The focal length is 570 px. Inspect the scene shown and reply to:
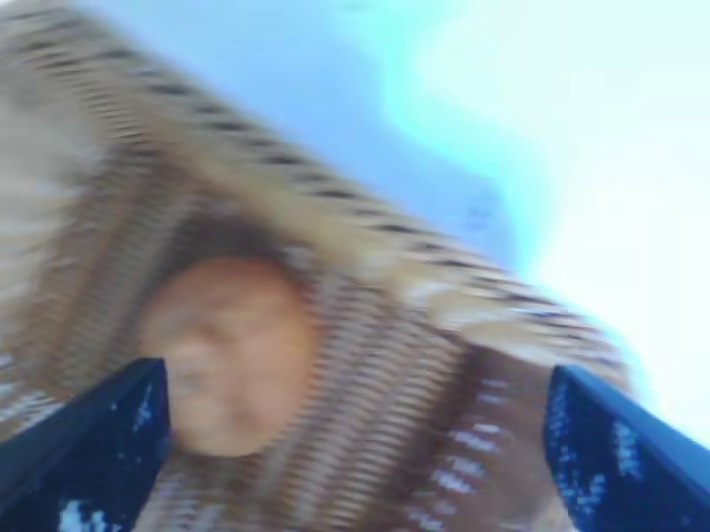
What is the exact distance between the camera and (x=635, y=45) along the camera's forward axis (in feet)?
0.70

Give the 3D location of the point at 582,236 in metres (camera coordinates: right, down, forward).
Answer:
(0.089, -0.007, 0.227)

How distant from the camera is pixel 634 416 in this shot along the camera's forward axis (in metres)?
0.10

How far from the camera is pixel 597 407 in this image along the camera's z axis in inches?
3.95

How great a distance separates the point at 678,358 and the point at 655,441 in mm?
192

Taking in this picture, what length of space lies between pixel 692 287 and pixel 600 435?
164 millimetres

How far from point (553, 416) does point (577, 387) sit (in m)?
0.01

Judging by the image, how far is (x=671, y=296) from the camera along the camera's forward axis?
234 millimetres

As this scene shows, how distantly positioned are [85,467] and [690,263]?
22.5cm

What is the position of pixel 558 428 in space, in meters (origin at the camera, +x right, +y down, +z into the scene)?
(0.040, 0.035, 0.116)

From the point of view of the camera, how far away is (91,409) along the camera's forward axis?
9.4 centimetres

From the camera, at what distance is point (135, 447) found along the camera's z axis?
0.341 feet

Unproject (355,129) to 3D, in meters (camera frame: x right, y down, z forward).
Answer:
(-0.001, -0.051, 0.232)

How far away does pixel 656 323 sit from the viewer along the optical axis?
9.47 inches

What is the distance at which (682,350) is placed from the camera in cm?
25.1

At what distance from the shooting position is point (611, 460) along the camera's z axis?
9.6 cm

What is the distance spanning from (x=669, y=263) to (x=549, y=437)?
14.1cm
